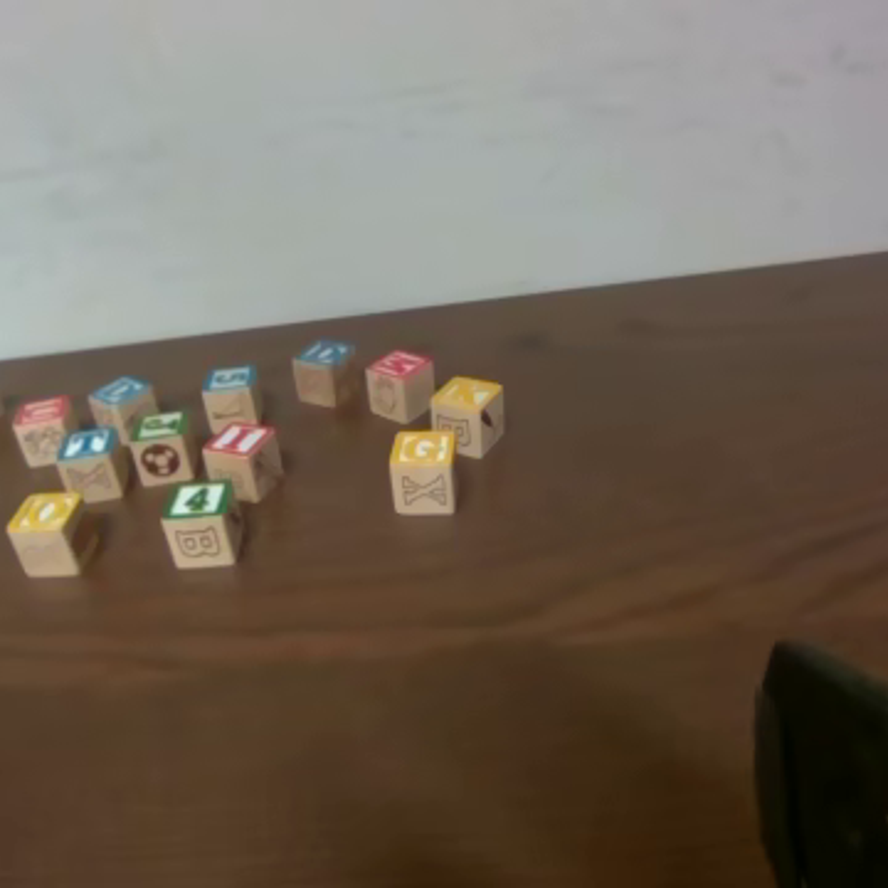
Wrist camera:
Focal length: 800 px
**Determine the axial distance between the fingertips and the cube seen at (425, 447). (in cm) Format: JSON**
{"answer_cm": 29}

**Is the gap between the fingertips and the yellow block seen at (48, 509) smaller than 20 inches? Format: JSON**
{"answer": true}

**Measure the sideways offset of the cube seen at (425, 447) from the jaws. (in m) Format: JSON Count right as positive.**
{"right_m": 0.04}

